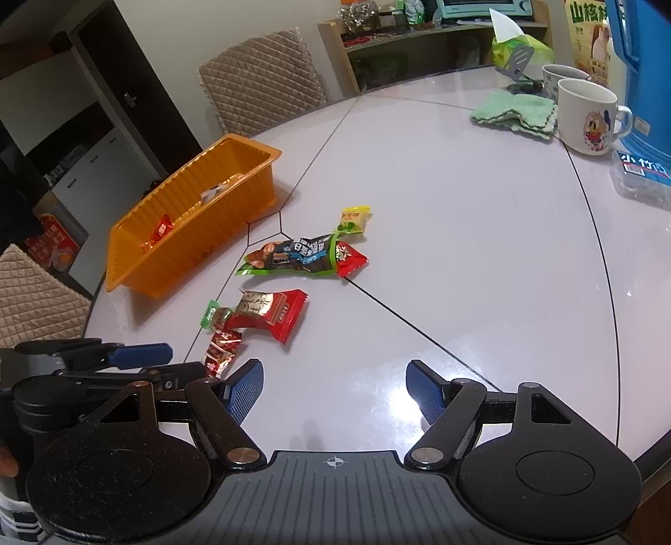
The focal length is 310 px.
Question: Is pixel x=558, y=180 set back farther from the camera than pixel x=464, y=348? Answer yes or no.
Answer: yes

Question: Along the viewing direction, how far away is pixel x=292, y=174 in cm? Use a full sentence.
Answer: The depth of pixel x=292, y=174 is 43.7 centimetres.

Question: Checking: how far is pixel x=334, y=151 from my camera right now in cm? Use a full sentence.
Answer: The z-distance from the camera to pixel x=334, y=151 is 44.2 centimetres.

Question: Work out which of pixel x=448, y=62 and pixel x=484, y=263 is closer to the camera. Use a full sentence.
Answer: Between pixel x=448, y=62 and pixel x=484, y=263, the one closer to the camera is pixel x=484, y=263.

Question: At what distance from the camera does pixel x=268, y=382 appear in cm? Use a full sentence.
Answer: The distance between the lens and pixel x=268, y=382 is 24.5 centimetres.

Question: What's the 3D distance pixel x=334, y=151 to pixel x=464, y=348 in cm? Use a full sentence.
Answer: The actual distance between pixel x=334, y=151 and pixel x=464, y=348 is close to 35.5 centimetres.

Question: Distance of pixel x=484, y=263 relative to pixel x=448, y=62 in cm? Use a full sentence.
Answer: Between pixel x=448, y=62 and pixel x=484, y=263, the distance is 142.3 centimetres.

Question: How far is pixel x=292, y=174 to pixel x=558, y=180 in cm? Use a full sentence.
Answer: The estimated distance from pixel x=558, y=180 to pixel x=292, y=174 is 35.7 centimetres.

